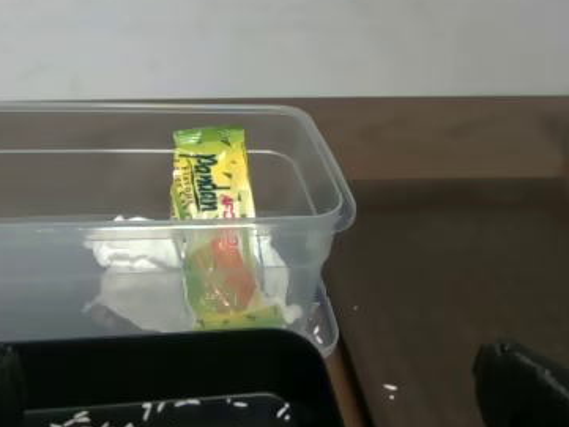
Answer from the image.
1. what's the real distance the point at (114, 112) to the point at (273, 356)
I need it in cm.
18.0 centimeters
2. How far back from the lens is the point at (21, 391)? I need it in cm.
9.4 centimeters
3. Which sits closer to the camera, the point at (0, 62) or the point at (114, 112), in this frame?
the point at (114, 112)
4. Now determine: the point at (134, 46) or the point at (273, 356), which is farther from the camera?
the point at (134, 46)
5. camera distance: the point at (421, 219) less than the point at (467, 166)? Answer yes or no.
yes
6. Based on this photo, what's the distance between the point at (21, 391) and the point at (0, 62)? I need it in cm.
53.8 centimeters
